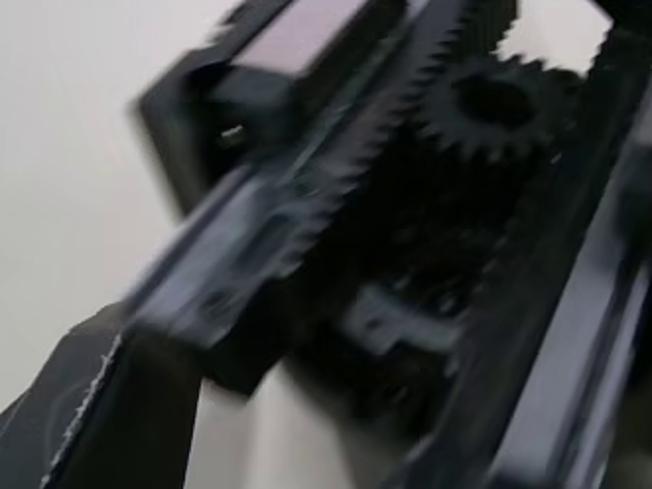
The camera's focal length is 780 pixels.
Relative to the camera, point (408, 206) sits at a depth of 8 cm.
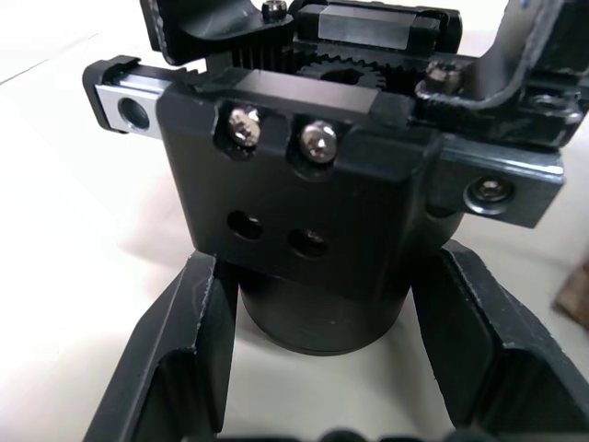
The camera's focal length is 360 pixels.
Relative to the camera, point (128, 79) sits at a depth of 7 cm.
